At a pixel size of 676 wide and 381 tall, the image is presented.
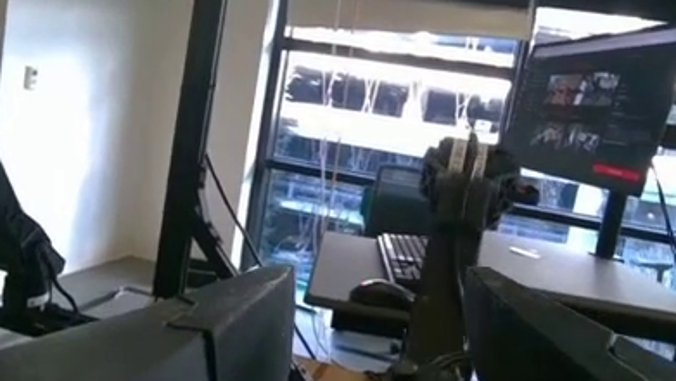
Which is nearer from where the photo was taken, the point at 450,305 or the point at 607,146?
the point at 450,305

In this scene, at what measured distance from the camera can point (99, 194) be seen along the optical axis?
3.504 m

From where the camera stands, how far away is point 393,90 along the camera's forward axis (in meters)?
3.566

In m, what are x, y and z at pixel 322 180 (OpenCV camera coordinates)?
(-0.104, -0.064, 3.684)

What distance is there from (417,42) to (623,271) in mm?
2448

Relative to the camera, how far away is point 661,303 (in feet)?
3.552

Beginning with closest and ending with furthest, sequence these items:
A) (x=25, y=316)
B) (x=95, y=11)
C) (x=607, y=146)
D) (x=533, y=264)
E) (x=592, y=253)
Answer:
(x=25, y=316) → (x=607, y=146) → (x=533, y=264) → (x=592, y=253) → (x=95, y=11)

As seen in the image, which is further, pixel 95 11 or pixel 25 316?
pixel 95 11

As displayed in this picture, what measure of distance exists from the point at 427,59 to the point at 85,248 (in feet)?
8.079

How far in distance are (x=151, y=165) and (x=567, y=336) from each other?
395.2 centimetres

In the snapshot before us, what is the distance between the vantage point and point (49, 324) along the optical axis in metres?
0.829

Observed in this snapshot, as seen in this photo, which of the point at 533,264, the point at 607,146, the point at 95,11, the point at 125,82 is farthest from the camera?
the point at 125,82

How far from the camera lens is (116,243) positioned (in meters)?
3.709

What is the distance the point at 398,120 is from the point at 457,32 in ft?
2.135

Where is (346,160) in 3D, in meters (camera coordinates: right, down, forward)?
(0.055, -0.199, 3.657)

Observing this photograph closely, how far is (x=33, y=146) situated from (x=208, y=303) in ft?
11.058

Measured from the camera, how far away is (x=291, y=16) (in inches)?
141.67

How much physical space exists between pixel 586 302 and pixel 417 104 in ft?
8.648

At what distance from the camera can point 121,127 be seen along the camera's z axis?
3526mm

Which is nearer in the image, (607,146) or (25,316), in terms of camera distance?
(25,316)

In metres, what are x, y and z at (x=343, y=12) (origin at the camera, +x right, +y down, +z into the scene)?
(0.031, -1.129, 3.553)

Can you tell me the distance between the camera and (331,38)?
11.746 feet

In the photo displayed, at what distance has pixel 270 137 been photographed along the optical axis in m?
3.703
